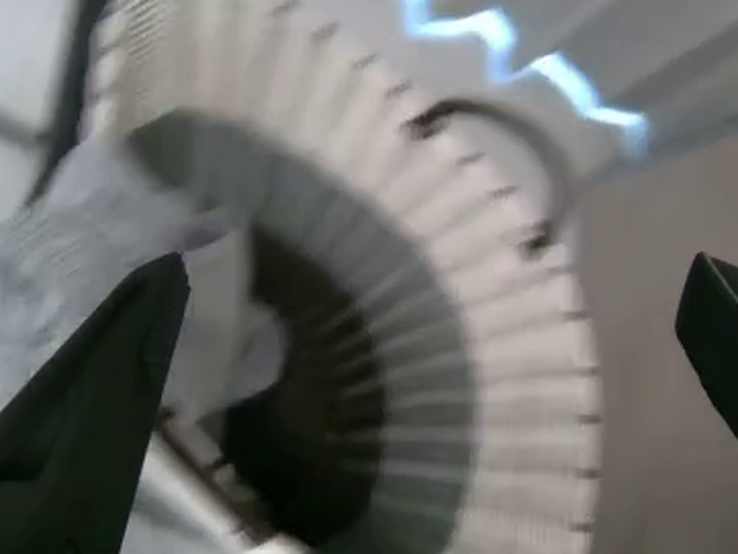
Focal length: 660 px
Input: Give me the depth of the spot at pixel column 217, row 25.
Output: Somewhere near 49.2 cm.
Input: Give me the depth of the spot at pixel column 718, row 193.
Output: Somewhere near 107.5 cm.
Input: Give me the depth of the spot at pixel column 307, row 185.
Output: Somewhere near 63.3 cm.
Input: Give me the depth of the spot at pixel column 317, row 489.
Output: Somewhere near 74.6 cm.
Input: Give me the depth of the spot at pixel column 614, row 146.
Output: Somewhere near 137.8 cm.
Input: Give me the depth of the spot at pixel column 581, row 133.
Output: Somewhere near 133.7 cm.
